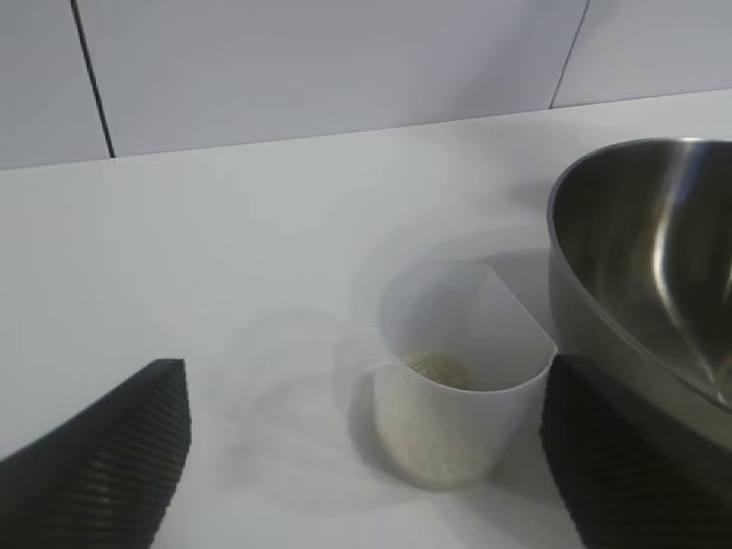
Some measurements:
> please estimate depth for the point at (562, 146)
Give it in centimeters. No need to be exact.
51cm
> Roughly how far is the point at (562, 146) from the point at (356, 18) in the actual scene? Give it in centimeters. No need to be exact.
20cm
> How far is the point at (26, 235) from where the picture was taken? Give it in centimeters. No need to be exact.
38cm
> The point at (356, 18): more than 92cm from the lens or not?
nope
